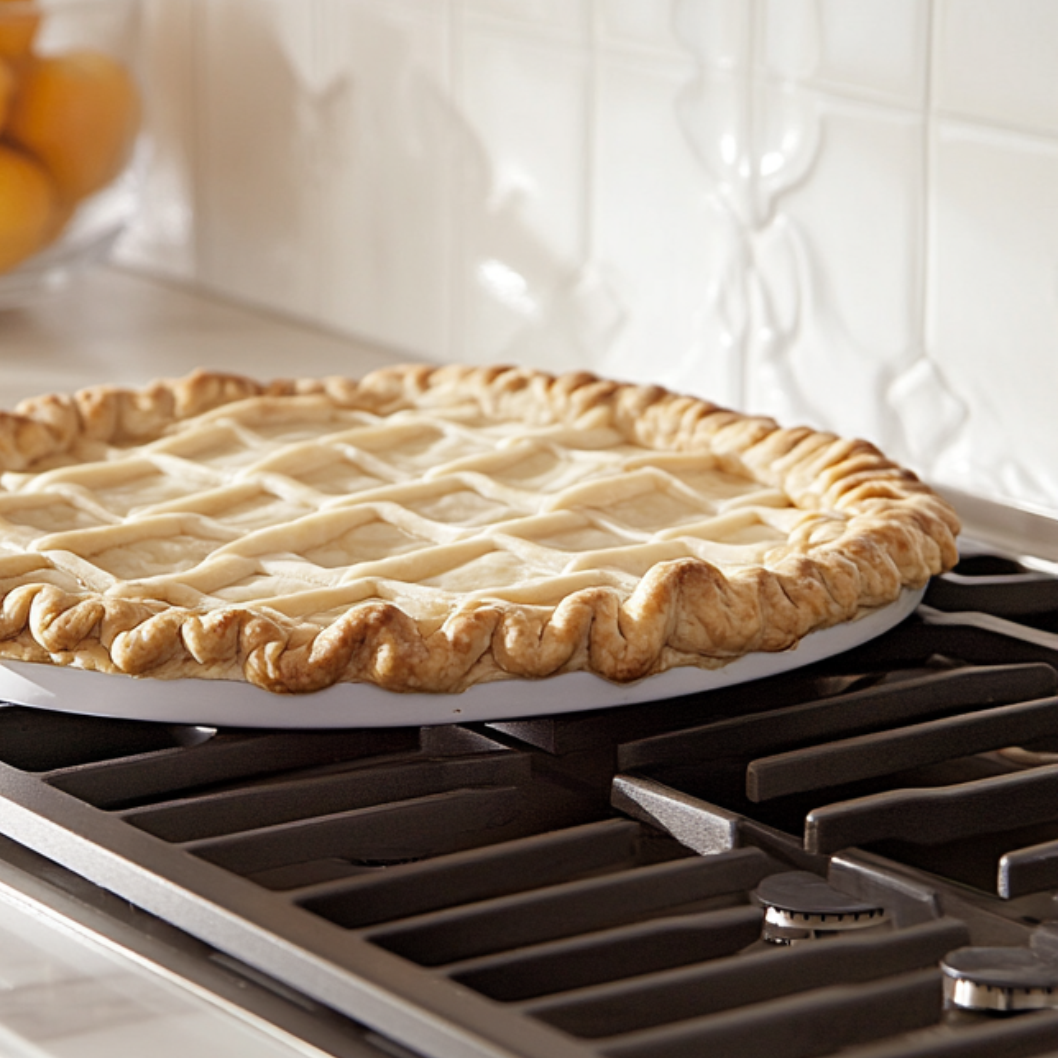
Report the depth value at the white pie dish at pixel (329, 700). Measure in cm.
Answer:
I'd estimate 93.7 centimeters.
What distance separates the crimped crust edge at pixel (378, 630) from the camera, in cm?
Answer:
It's roughly 93.0 centimeters from the lens.
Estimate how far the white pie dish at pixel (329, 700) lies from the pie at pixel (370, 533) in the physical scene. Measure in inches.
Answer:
4.3 inches
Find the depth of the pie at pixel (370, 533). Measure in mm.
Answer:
Roughly 1039 millimeters.
